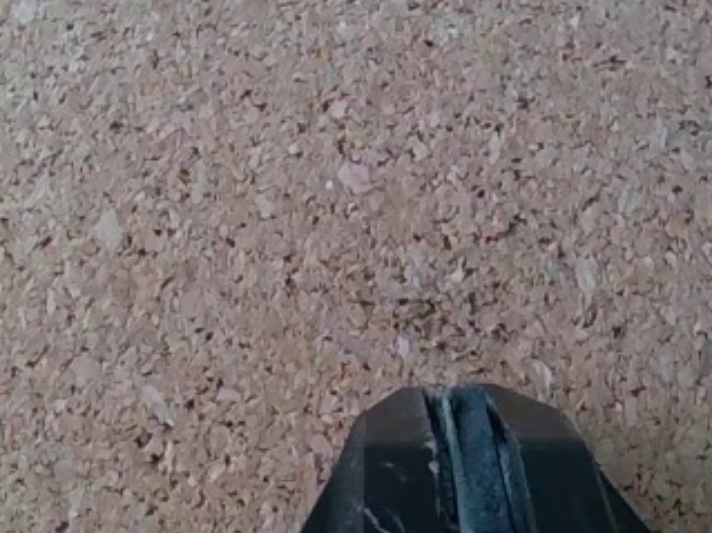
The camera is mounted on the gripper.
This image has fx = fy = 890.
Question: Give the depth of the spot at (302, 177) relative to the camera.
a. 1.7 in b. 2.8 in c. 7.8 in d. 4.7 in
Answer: d

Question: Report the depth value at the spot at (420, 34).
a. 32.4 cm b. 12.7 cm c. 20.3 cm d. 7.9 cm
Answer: b

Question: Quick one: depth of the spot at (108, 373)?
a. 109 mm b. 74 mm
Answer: a

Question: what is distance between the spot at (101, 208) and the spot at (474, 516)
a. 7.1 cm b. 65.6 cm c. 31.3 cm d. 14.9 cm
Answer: a

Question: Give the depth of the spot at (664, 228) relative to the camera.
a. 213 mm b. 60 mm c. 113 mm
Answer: c

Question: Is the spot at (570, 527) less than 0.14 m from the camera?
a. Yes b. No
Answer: a

